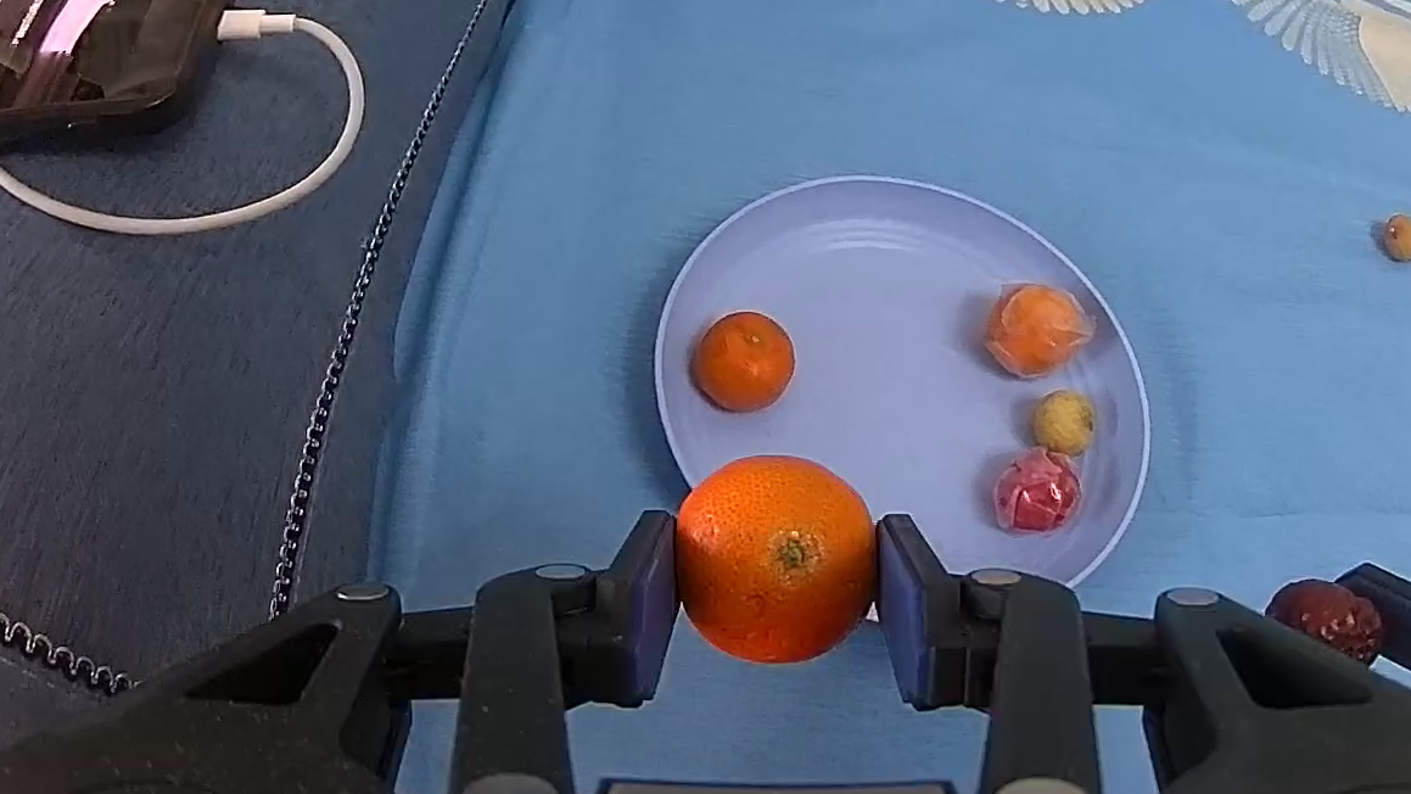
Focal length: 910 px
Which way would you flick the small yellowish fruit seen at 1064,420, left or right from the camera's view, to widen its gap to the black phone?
Right
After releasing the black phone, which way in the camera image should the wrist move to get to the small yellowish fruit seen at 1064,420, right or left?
Right
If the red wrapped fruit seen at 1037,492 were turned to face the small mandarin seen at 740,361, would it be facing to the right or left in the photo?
Left
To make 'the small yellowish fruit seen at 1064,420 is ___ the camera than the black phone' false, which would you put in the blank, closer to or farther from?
Closer to
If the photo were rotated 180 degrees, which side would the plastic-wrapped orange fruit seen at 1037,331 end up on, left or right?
Left
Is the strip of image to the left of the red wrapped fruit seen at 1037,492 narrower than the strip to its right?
No
